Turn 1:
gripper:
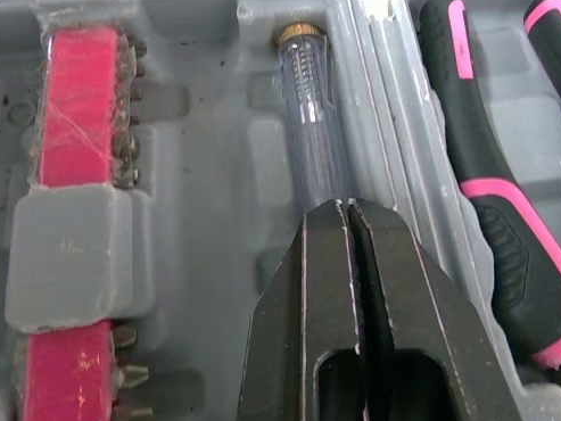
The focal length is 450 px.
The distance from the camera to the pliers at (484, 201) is four inches.
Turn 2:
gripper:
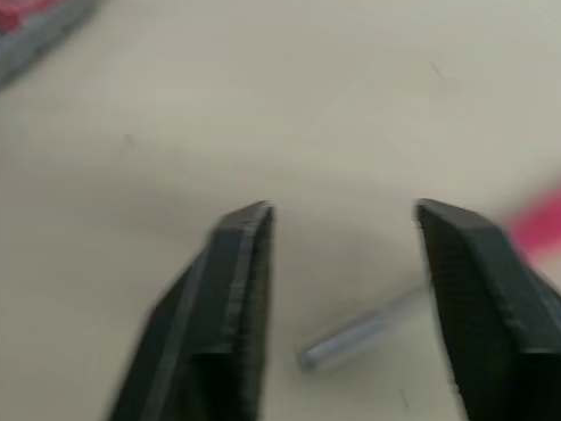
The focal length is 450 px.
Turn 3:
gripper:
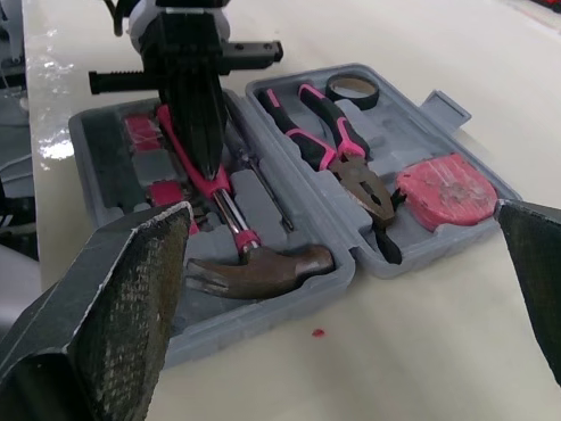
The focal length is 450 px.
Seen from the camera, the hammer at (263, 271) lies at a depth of nine inches.
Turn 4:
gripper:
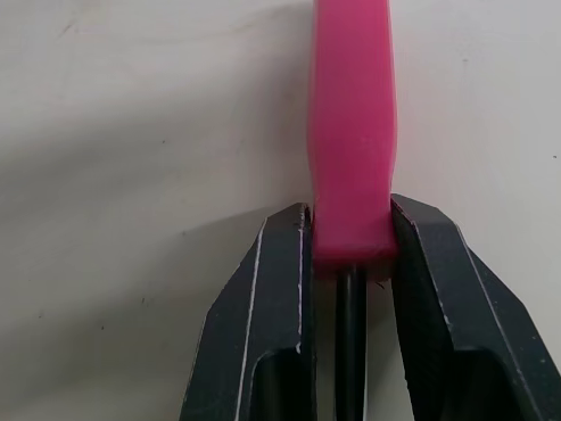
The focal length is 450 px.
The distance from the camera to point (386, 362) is four inches.
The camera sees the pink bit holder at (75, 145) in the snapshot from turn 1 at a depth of four inches.
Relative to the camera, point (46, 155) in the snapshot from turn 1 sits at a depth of four inches.
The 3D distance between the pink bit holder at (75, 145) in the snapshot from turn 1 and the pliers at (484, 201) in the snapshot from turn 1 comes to four inches.
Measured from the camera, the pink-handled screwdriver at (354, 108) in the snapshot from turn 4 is four inches away.
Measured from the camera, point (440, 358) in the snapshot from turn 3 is eight inches away.
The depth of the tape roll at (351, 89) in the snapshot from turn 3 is fifteen inches.
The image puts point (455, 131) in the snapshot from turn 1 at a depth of four inches.
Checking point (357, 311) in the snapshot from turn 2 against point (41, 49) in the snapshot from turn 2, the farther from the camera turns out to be point (41, 49) in the snapshot from turn 2.
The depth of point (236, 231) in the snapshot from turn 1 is four inches.
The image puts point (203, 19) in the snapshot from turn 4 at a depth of five inches.
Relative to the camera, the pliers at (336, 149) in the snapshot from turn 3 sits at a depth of twelve inches.
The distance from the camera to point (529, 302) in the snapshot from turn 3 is three inches.
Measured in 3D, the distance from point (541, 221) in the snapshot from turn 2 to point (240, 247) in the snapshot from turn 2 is five inches.
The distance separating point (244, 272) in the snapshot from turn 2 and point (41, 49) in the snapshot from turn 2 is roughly ten inches.
